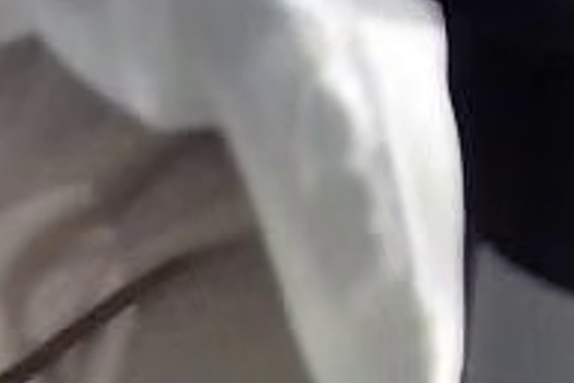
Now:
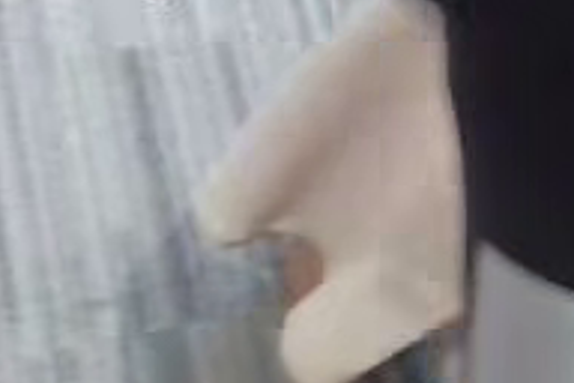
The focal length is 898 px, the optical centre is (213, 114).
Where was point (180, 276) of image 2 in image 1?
out of view
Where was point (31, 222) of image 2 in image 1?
out of view
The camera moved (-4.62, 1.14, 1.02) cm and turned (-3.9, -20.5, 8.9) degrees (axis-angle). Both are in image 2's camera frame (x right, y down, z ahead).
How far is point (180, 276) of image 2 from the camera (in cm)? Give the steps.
Match in image 1: out of view, so can't triangulate
Estimated depth: about 62.9 cm
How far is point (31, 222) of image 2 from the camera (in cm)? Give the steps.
Match in image 1: out of view, so can't triangulate
Estimated depth: about 63.0 cm
